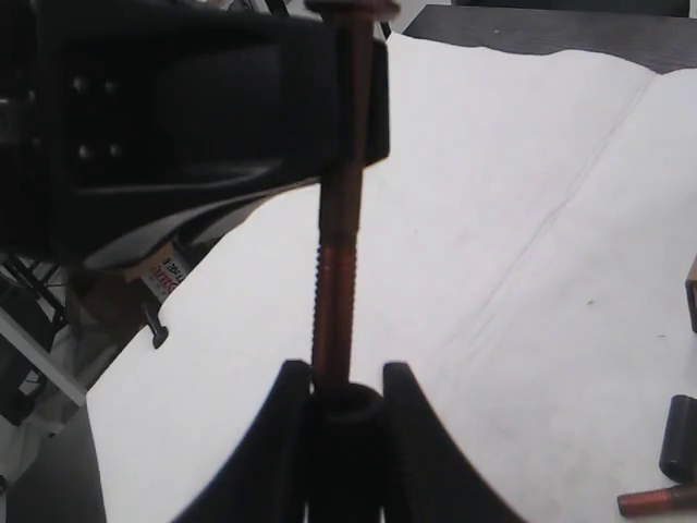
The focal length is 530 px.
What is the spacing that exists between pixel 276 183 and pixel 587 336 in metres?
0.281

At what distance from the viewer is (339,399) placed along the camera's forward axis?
100 mm

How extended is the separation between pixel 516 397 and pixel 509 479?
0.156 ft

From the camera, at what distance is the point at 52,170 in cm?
10.4

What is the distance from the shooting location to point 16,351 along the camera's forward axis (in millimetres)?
786

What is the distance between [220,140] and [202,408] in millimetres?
412

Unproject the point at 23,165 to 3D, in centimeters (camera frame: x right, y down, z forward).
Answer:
(-6.4, -1.4, 10.4)

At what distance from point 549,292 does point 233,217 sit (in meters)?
0.284

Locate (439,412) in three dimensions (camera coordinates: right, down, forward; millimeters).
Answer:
(53, 113, 348)

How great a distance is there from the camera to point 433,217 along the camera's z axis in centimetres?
46.2

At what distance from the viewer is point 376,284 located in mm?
448

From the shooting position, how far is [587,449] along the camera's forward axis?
0.948 feet

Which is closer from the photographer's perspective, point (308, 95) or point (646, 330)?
point (308, 95)

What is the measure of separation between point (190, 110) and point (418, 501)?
7.7 centimetres

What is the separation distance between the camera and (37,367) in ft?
2.559

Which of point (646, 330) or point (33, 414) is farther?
point (33, 414)

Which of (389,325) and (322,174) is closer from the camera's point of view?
(322,174)

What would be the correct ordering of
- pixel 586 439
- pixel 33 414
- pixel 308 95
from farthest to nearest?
pixel 33 414, pixel 586 439, pixel 308 95

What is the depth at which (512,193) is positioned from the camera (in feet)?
1.424

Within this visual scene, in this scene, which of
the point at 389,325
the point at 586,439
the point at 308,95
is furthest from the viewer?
the point at 389,325

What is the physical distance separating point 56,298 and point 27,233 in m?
1.001

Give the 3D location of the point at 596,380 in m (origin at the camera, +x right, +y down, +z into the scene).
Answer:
(0.135, 0.081, 0.307)

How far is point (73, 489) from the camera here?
0.475 m
